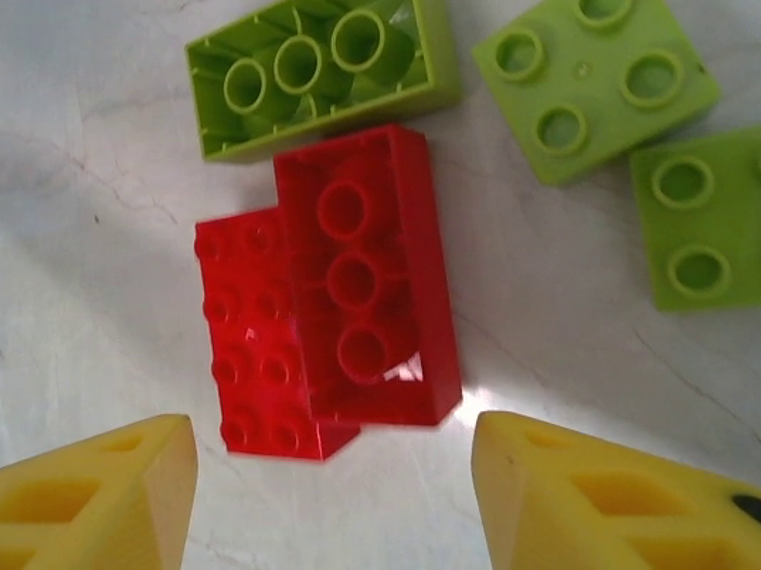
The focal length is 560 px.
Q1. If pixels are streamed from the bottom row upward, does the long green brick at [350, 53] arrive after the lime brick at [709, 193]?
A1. yes

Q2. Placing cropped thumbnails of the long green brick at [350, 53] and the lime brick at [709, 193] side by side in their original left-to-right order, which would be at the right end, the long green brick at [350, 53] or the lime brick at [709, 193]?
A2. the lime brick

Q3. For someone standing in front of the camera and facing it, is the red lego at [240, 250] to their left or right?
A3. right

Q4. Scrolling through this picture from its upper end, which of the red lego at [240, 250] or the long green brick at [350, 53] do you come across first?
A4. the long green brick

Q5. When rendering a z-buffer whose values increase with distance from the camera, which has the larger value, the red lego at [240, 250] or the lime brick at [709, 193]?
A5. the red lego

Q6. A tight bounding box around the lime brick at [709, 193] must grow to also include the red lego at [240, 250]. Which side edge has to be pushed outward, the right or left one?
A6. left

